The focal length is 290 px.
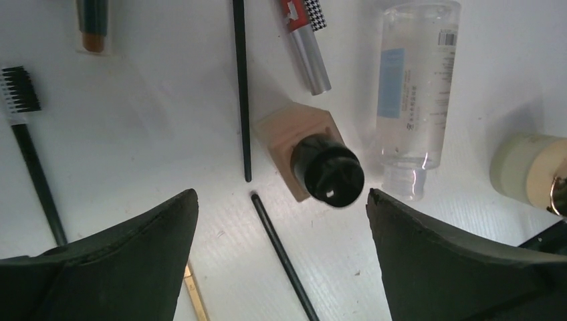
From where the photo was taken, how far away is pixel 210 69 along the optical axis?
169 millimetres

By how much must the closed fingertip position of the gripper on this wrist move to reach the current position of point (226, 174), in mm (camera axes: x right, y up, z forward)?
(-37, 10, 38)

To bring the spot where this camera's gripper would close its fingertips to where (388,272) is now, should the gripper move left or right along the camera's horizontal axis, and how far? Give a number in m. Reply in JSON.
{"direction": "right", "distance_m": 0.045}

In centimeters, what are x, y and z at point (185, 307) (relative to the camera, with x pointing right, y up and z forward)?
(-7.1, -10.4, 20.5)

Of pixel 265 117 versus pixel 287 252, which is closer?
pixel 265 117

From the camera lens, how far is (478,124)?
0.729 ft

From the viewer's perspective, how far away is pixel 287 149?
0.408 ft

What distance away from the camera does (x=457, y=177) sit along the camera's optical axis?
0.231 m

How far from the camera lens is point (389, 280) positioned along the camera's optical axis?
0.391 ft

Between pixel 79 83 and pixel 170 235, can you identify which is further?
pixel 79 83

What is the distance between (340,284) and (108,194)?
0.181 metres

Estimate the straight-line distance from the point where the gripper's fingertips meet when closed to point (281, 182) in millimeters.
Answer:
48

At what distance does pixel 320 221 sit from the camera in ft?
0.696

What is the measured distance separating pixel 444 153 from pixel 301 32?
0.145 metres

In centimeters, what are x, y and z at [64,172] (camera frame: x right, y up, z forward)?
(-12.8, -0.6, 16.5)

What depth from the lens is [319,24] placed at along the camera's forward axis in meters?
0.174

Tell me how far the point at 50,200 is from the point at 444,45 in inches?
9.49

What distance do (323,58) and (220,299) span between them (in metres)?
0.184

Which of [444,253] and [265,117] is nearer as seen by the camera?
[444,253]

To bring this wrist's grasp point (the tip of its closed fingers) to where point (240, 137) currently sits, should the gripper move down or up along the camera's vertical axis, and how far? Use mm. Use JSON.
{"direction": "up", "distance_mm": 33}

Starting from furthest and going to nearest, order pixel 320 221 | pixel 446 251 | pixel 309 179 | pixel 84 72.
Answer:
pixel 320 221
pixel 84 72
pixel 309 179
pixel 446 251

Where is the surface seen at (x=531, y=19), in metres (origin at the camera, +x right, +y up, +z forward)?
(0.181, 0.104, 0.209)

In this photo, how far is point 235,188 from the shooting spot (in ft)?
0.627

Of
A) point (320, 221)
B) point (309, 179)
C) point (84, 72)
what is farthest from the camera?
point (320, 221)

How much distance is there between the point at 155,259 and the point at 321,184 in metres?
0.064

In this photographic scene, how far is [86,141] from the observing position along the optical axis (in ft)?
0.537

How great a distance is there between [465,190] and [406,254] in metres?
0.172
